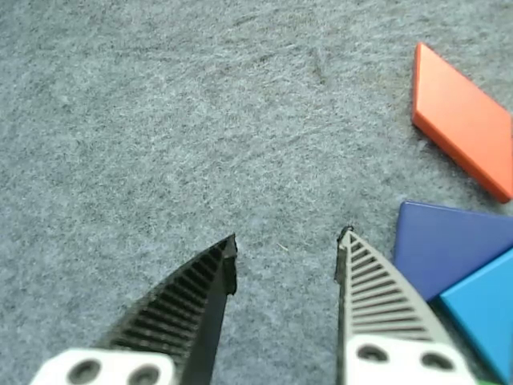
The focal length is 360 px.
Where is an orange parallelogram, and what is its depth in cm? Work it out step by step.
Position in the image: (463, 120)
Endpoints: (441, 147), (488, 95)
Span in pixels = sqrt((488 - 441)^2 + (147 - 95)^2) = 70 px
Real span: about 2.7 cm
Depth = focal length * real span / span in pixels = 360 * 2.7 / 70 = 13.9 cm
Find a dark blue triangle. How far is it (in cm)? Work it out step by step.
Position in the image: (444, 244)
Endpoints: (446, 288), (459, 209)
Span in pixels = sqrt((459 - 446)^2 + (288 - 209)^2) = 80 px
Real span: about 2.9 cm
Depth = focal length * real span / span in pixels = 360 * 2.9 / 80 = 13.1 cm
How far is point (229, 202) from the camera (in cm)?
16.4
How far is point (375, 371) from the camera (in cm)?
7.4
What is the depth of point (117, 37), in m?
0.204
